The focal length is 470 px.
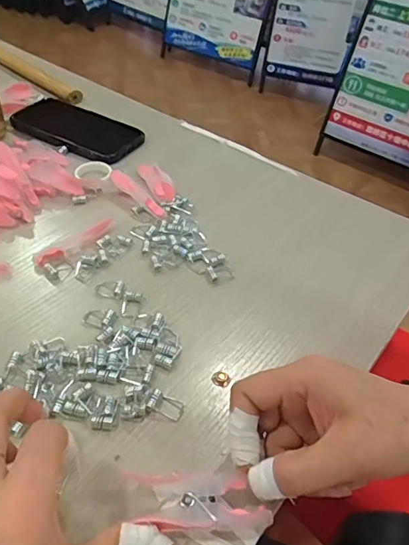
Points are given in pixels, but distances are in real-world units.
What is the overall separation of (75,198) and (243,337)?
0.731ft

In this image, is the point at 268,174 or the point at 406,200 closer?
the point at 268,174

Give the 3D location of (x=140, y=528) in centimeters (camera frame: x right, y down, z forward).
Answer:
(-3.1, 12.4, 23.0)

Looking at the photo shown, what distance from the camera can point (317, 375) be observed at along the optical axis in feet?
0.792

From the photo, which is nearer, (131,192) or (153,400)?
(153,400)

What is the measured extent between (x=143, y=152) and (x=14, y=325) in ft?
0.853

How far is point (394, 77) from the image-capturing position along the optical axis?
183.6 centimetres

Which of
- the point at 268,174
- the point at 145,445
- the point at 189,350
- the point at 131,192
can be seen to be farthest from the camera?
the point at 268,174

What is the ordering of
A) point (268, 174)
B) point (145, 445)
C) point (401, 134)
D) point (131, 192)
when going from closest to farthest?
1. point (145, 445)
2. point (131, 192)
3. point (268, 174)
4. point (401, 134)

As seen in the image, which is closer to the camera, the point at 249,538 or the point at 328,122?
the point at 249,538

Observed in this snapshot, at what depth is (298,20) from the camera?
2.353m

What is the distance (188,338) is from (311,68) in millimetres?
2428

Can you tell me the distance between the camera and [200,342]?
0.344 metres

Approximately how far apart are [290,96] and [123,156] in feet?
7.345

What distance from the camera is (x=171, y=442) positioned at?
29.0 cm

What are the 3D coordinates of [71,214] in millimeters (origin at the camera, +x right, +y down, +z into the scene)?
(-125, -54, 445)

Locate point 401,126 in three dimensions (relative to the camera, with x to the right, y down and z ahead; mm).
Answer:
(780, -578, 1870)

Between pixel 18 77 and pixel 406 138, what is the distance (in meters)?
1.635

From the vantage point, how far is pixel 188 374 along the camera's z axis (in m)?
0.326

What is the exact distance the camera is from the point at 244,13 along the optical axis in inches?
98.05

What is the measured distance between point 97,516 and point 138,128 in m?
0.423

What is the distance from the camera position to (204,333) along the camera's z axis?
34.9 cm

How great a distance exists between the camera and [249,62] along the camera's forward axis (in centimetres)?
256.8
